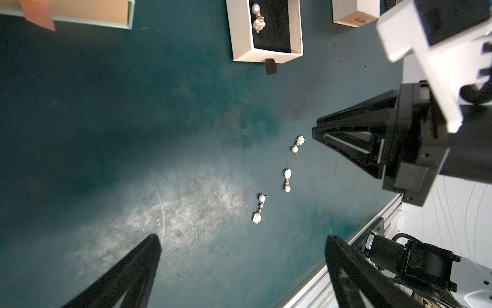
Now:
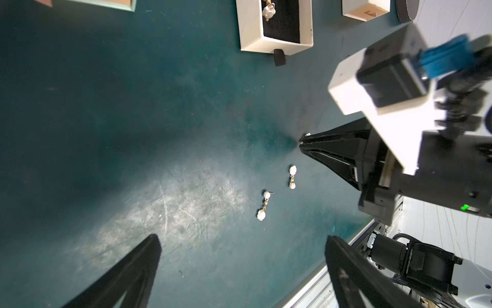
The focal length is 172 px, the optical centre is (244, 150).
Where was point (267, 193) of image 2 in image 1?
[263, 197]
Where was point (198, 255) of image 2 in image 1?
[195, 258]
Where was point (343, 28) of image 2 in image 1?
[334, 35]
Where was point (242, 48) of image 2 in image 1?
[234, 59]
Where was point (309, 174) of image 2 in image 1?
[305, 177]
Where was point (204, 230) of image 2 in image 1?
[201, 234]
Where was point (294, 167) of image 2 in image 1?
[289, 170]
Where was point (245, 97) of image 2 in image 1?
[238, 105]
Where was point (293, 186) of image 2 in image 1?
[288, 189]
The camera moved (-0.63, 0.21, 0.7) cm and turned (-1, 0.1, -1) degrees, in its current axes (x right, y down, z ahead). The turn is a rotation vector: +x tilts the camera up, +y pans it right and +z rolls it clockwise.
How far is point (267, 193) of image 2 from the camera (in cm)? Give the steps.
Same point in image 1: (263, 197)
Lens distortion: small
Without the rotation = (263, 197) rotated by (1, -0.1, 1) degrees = (262, 194)
Parallax in x = 262 − 267 = -5 px, too small to triangulate
Estimated depth ≈ 20.3 cm
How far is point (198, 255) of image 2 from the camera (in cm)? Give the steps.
Same point in image 1: (195, 258)
Lens distortion: small, but non-square pixels can throw off triangulation
Estimated depth ≈ 16.3 cm
